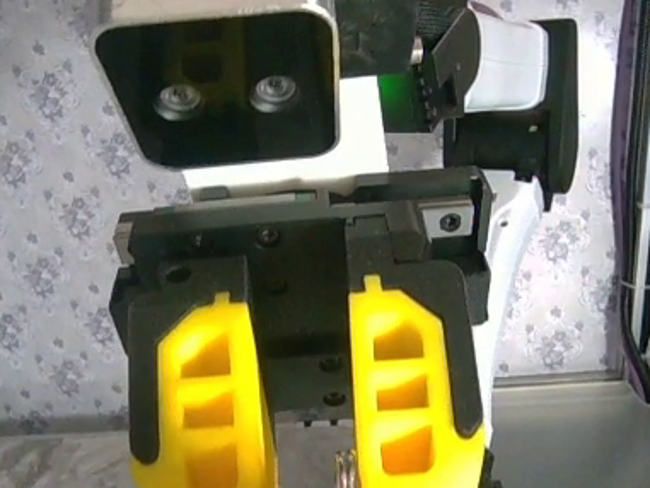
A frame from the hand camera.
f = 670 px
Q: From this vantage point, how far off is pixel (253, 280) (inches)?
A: 6.6 in
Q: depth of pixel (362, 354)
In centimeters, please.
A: 13.7 cm
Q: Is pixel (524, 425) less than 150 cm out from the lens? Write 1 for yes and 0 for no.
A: 1
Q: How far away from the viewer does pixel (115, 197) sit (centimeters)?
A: 73.5 cm
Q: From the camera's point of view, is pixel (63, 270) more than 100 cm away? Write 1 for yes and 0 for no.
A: 0
